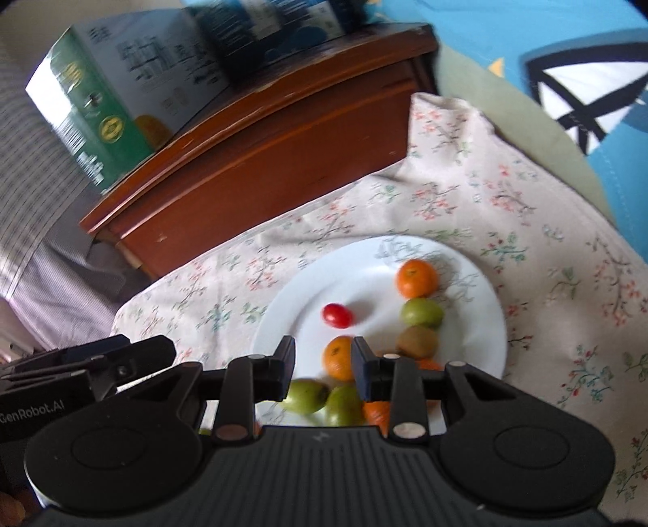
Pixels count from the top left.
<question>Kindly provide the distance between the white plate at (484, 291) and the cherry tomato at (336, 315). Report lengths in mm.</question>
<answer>Looks like 118 mm.</answer>
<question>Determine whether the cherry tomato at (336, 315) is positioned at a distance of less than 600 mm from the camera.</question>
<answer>yep</answer>
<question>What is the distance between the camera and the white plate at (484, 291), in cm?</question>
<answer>I'd say 20.0 cm.</answer>
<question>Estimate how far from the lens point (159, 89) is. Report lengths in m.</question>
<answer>0.286 m from the camera.</answer>
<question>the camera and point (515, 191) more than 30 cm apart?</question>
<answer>nope</answer>
